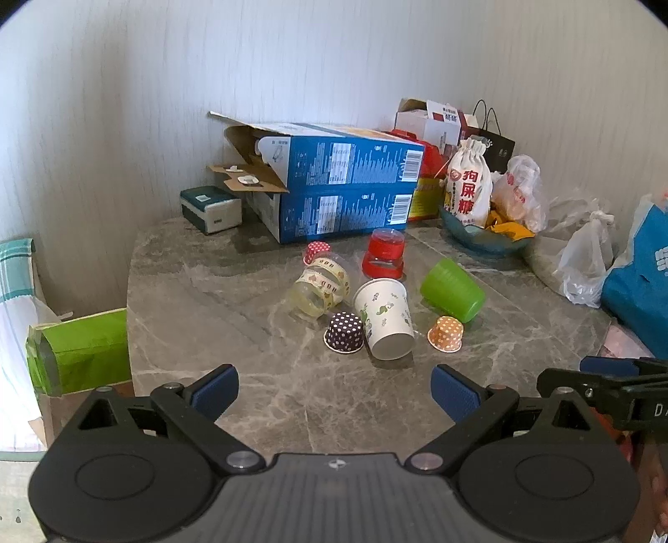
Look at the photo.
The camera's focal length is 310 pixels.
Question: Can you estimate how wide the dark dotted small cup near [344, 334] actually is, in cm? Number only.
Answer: 4.6

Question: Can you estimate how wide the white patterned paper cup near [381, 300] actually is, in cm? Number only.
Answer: 5.5

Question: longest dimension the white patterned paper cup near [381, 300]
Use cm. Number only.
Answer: 9.9

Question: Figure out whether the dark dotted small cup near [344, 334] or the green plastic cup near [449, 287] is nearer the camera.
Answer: dark dotted small cup

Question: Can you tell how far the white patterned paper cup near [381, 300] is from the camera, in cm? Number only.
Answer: 36.3

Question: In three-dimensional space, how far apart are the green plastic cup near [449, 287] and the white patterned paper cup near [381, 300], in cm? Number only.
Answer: 12.6

